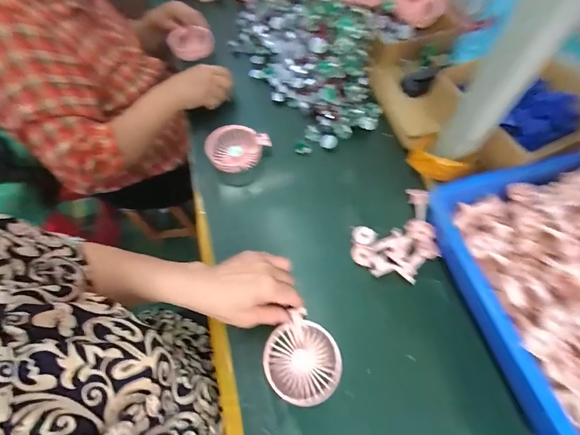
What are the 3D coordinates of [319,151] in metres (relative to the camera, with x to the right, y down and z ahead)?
(0.056, -0.125, 0.567)

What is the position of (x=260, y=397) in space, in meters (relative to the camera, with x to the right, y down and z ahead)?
(-0.037, 0.226, 0.375)

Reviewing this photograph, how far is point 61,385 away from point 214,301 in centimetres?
14.9

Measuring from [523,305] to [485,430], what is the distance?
0.151m

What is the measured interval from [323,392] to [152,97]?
1.782 ft

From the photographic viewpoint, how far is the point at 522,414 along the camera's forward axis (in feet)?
1.116

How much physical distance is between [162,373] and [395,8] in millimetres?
741

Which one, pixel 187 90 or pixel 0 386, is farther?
pixel 187 90

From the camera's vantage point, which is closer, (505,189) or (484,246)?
(484,246)

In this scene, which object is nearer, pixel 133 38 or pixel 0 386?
pixel 0 386

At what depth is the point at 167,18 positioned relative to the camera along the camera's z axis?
27.61 inches

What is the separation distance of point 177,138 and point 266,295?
562mm

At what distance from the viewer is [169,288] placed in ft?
1.096

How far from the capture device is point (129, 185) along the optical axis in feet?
2.482

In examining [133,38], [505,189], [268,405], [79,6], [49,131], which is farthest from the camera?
[133,38]

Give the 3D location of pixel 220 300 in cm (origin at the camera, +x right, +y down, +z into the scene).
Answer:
(-7.7, 9.3, 33.5)

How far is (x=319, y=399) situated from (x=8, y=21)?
2.251ft

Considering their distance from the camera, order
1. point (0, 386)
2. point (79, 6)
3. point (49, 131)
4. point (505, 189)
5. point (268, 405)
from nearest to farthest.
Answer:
point (0, 386) < point (268, 405) < point (505, 189) < point (49, 131) < point (79, 6)

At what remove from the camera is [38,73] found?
1.577ft

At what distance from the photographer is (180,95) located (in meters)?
0.550

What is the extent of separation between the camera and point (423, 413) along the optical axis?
0.374 metres

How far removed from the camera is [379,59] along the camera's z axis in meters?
0.602

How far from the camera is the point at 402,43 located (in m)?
0.573
